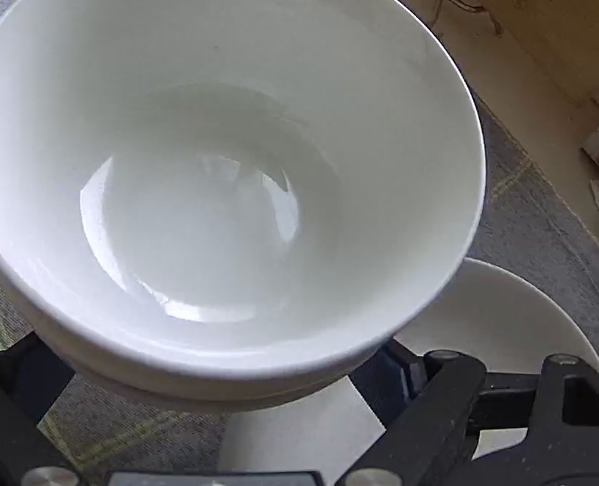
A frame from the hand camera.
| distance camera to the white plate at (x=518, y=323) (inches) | 9.3 |
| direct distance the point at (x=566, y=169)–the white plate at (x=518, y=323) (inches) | 6.6 |
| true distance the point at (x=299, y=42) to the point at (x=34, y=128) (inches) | 2.6 |
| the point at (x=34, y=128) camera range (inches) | 4.1 |
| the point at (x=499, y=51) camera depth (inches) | 15.6 |
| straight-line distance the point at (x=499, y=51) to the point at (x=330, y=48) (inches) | 12.8 |
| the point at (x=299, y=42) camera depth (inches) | 5.1 |
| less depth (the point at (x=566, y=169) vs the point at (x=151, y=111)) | point at (x=151, y=111) |
